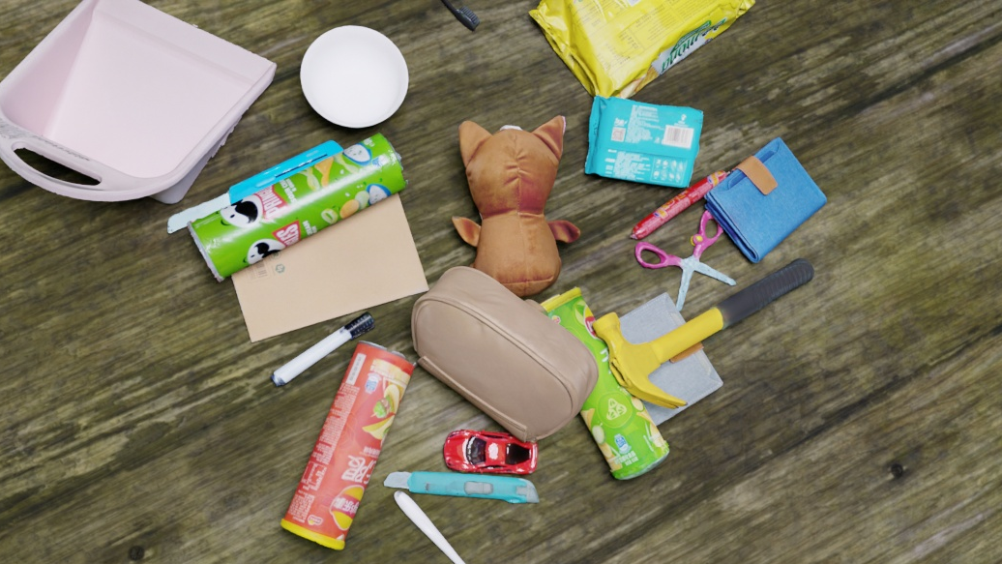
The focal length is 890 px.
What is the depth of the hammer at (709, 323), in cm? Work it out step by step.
Opposite edges: (595, 334), (814, 272)
True size across the line of sight ≈ 26.0 cm
Size in pixels = √((814 − 595)² + (334 − 272)²) = 228 px
Depth = focal length × true size ÷ size in pixels = 890 × 26.0 ÷ 228 = 101.5 cm
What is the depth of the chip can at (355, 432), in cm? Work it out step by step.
Opposite edges: (384, 348), (308, 540)
True size across the line of sight ≈ 22.2 cm
Size in pixels = √((384 − 308)² + (540 − 348)²) = 206 px
Depth = focal length × true size ÷ size in pixels = 890 × 22.2 ÷ 206 = 95.9 cm
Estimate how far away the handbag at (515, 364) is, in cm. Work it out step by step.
Opposite edges: (421, 295), (579, 412)
True size across the line of sight ≈ 21.1 cm
Size in pixels = √((579 − 421)² + (412 − 295)²) = 197 px
Depth = focal length × true size ÷ size in pixels = 890 × 21.1 ÷ 197 = 95.3 cm
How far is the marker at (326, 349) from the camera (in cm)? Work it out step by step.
Opposite edges: (272, 381), (372, 318)
True size across the line of sight ≈ 13.3 cm
Size in pixels = √((372 − 272)² + (381 − 318)²) = 118 px
Depth = focal length × true size ÷ size in pixels = 890 × 13.3 ÷ 118 = 100.3 cm
